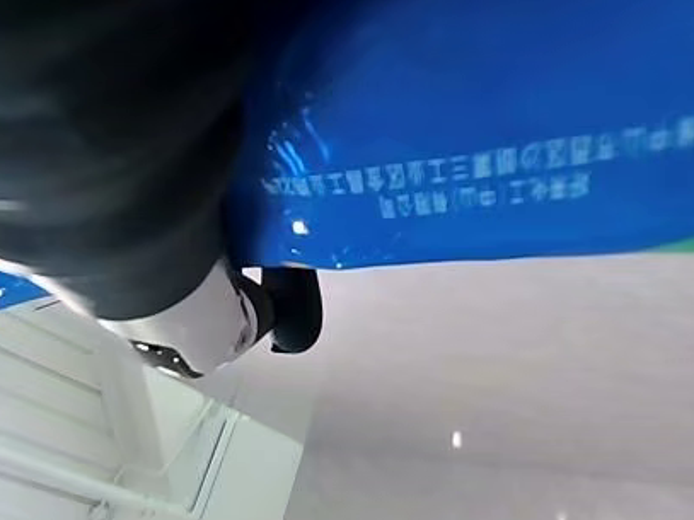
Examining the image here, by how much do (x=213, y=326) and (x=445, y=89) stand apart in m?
0.052

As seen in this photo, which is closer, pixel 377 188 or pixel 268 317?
pixel 377 188

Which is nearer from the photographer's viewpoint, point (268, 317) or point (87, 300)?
point (87, 300)

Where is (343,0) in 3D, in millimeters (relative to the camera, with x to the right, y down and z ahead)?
(-1, -31, 69)

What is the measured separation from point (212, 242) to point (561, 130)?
0.044 m

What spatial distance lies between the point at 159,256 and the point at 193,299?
1.5cm

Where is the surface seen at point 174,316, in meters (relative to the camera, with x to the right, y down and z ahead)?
(-0.026, 0.008, 0.078)

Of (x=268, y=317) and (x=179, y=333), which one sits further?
(x=268, y=317)

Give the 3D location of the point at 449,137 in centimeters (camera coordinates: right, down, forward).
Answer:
(1.3, -1.5, 7.1)

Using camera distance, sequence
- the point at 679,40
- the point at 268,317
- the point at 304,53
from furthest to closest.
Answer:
the point at 268,317, the point at 304,53, the point at 679,40

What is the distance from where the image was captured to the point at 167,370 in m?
0.115

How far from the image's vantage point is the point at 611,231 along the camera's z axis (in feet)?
0.210

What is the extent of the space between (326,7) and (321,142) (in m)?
0.024

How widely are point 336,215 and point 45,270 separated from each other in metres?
0.040

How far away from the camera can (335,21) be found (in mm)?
71

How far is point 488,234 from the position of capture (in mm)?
74

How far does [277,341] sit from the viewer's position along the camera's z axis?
139 millimetres

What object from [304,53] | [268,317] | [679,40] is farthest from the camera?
[268,317]

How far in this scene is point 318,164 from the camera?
92mm

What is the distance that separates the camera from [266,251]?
0.274 ft

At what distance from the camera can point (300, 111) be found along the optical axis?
9.0cm

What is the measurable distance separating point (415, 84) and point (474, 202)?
0.017 meters

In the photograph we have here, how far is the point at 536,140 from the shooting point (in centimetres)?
6.3
